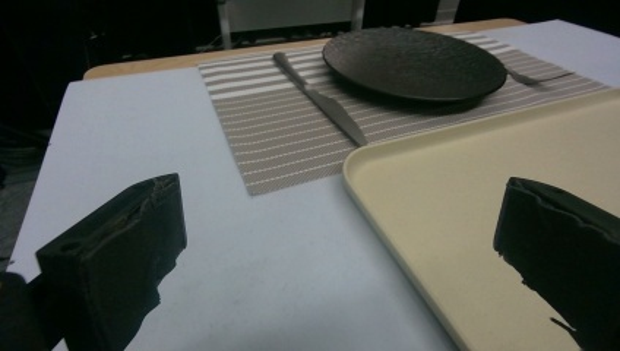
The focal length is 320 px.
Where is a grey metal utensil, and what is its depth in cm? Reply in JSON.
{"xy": [332, 108], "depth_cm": 31.9}
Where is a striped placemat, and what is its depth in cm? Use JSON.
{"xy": [291, 148], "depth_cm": 27.1}
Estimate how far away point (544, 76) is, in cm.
40.1
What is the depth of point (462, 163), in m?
0.258
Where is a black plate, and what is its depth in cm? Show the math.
Pixel: (424, 66)
Endpoints: (323, 50), (505, 79)
Span in the image = sqrt((505 - 323)**2 + (79 - 50)**2) = 184 px
True span ~ 20.3 cm
Depth = focal length * true span / span in the image = 320 * 20.3 / 184 = 35.3 cm
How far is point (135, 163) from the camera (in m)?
0.252
